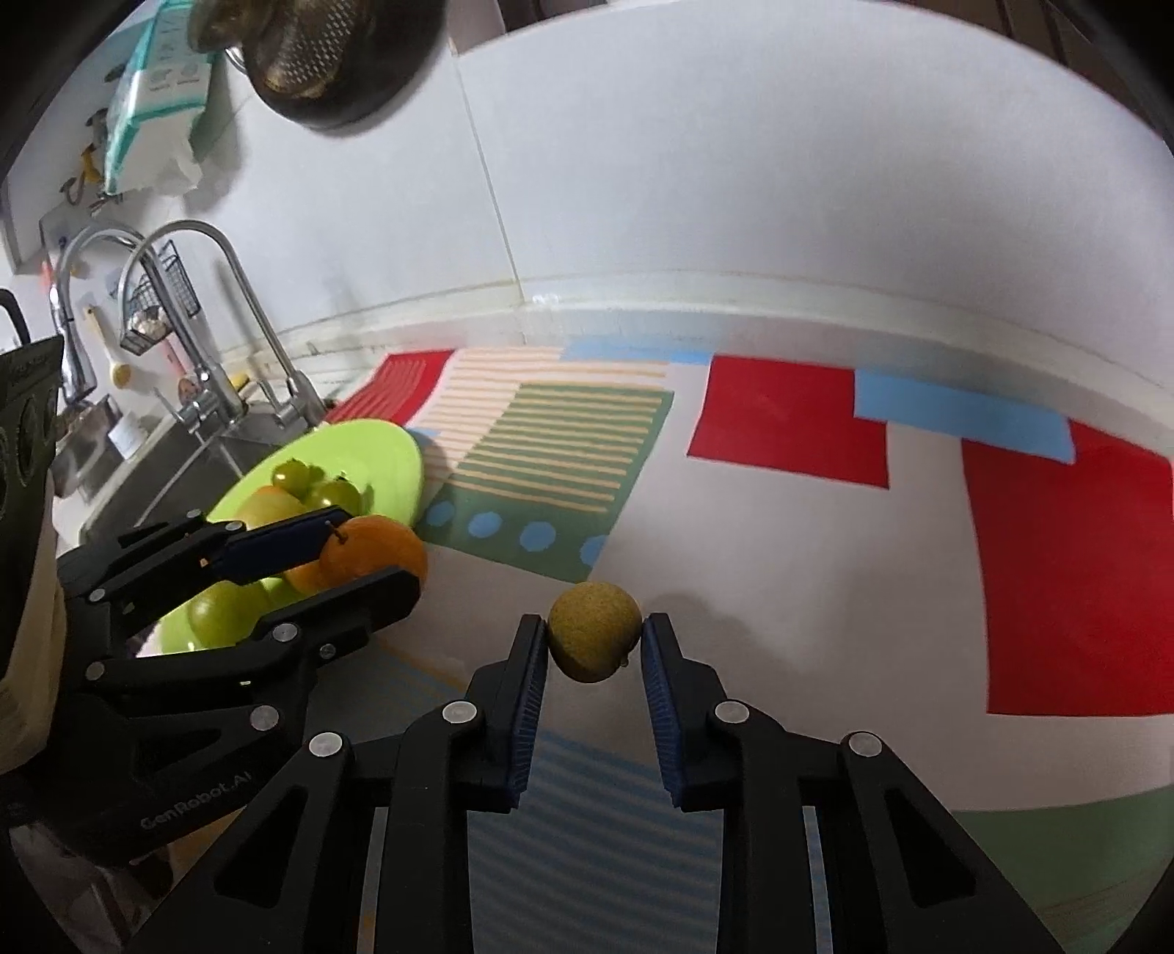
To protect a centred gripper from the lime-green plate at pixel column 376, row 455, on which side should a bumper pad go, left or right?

Left.

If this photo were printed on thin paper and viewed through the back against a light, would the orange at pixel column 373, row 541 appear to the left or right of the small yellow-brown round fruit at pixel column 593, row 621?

Right.

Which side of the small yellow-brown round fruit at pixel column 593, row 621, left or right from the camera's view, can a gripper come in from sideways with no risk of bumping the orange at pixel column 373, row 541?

Right.

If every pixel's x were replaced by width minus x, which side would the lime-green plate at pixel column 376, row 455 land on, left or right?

Right.

